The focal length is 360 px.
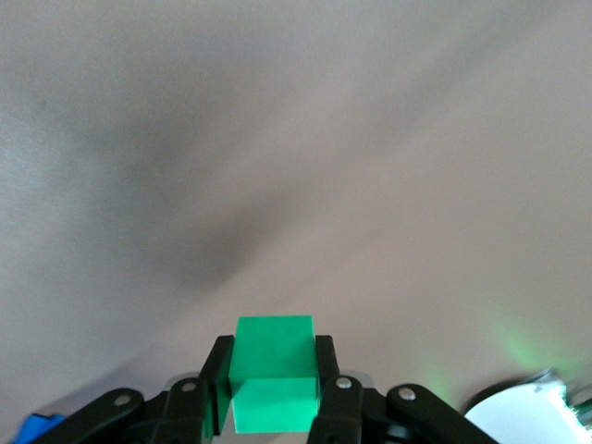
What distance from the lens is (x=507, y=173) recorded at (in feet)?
1.004

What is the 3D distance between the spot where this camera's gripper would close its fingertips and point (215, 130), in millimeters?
151

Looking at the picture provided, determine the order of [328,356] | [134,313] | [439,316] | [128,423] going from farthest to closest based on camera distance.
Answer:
[439,316], [134,313], [328,356], [128,423]

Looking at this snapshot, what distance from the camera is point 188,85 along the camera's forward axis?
221mm

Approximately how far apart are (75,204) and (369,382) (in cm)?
39.7

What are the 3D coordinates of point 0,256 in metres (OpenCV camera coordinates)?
(-0.224, 0.025, 0.267)

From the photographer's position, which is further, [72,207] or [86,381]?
[86,381]

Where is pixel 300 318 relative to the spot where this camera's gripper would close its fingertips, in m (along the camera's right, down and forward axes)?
(0.012, -0.016, 0.001)

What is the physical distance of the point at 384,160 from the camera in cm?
27.7

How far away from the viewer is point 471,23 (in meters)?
0.229

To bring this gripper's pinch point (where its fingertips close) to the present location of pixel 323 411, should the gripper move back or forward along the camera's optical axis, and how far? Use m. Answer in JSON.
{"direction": "back", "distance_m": 0.064}

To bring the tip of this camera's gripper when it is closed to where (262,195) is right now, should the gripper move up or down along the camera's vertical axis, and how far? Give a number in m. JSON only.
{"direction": "up", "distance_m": 0.081}

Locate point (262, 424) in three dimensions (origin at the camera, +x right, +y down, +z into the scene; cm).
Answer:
(-1.5, 8.3, 14.6)

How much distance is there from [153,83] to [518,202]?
0.318 meters

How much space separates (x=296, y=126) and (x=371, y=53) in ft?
0.220

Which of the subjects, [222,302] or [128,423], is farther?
[222,302]

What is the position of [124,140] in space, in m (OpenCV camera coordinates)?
(-0.114, -0.055, 0.233)

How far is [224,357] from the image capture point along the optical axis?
0.139m

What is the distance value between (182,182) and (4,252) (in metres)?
0.145

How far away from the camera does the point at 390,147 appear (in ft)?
0.891

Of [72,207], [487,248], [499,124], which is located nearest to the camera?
[72,207]

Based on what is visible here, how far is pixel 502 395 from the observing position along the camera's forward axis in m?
0.527

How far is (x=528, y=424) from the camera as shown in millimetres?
500

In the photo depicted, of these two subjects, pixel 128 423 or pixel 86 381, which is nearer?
pixel 128 423

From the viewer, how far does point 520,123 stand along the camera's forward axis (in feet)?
0.916

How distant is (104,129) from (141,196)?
5.2 cm

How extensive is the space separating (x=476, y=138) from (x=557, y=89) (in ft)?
0.215
